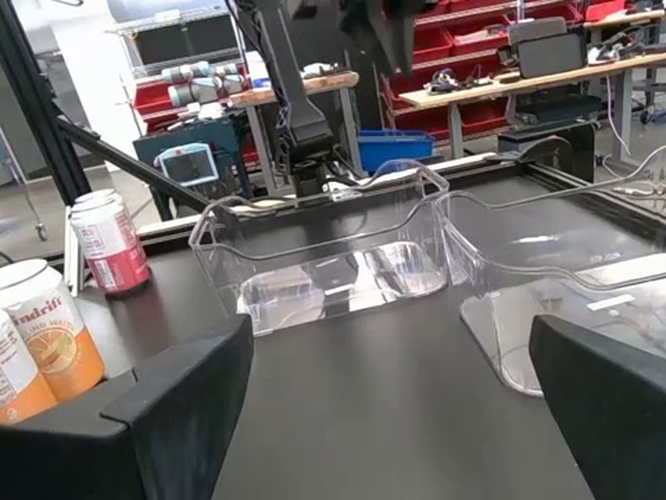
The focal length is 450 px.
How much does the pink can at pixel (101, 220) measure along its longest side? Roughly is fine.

I'd put the pink can at pixel (101, 220) at 141 millimetres.

